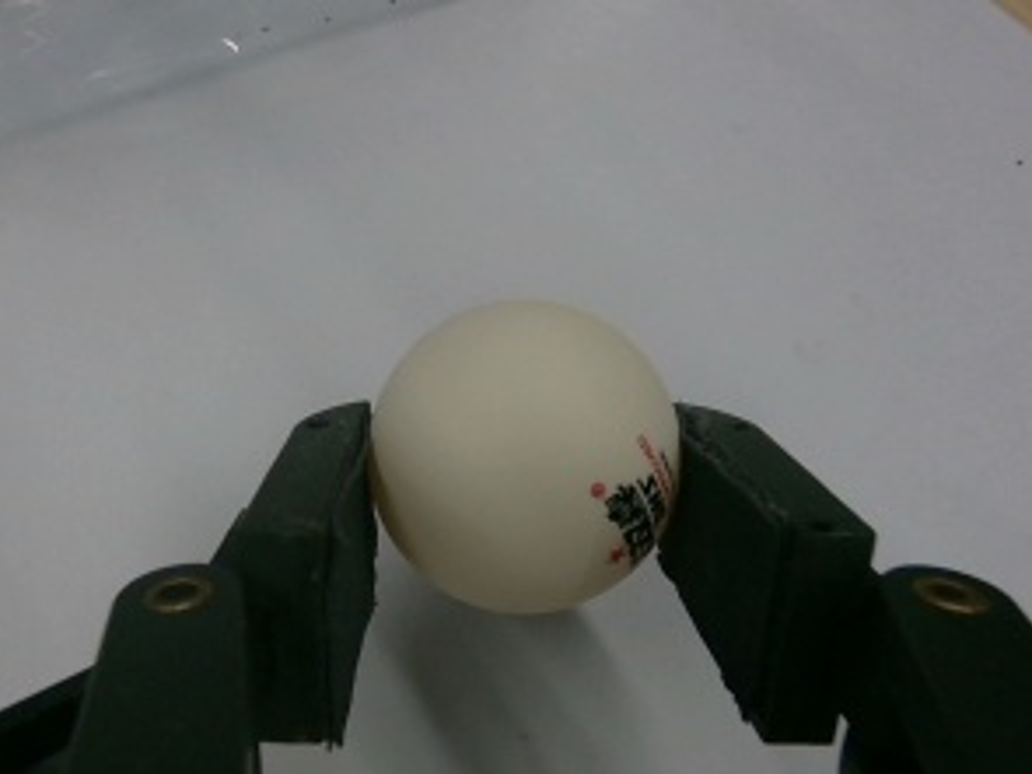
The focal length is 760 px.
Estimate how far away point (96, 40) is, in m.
0.173
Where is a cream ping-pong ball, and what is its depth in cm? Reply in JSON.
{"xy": [522, 457], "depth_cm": 7.3}
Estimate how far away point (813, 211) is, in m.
0.173
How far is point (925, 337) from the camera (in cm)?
16.0
